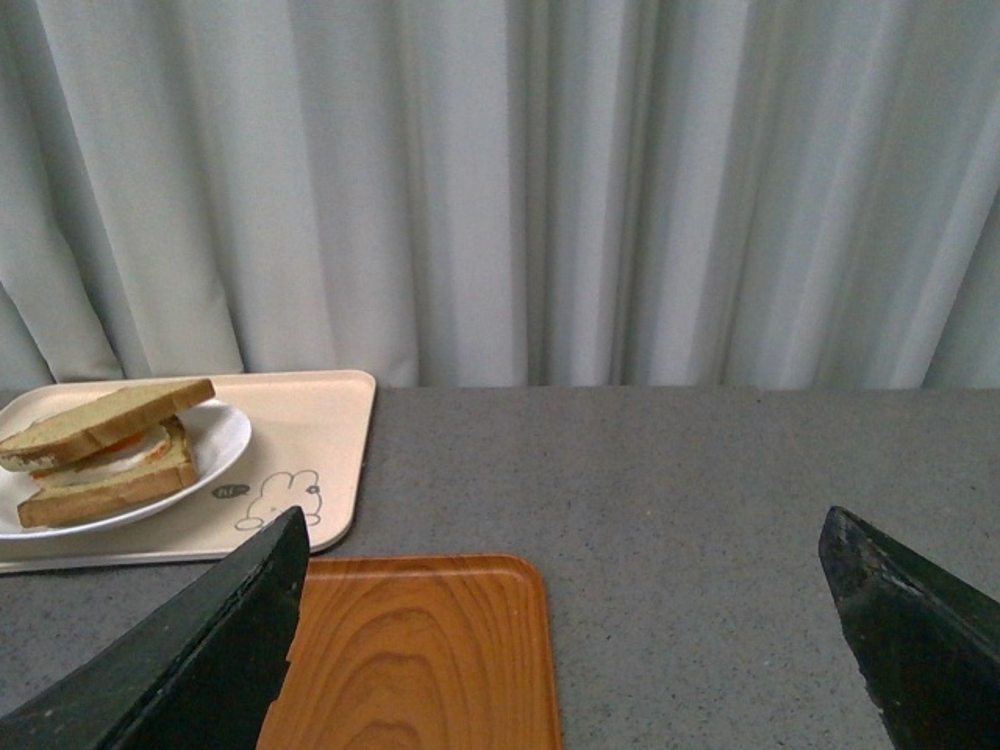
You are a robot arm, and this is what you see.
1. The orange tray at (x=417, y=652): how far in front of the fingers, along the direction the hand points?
roughly 18 centimeters
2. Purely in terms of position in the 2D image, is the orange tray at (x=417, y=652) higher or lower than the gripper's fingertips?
lower
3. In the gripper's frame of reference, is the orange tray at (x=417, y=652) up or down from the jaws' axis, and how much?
down by 28 centimeters
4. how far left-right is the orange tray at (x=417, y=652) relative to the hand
left by 6 centimeters
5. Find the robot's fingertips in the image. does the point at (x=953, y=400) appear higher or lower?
higher
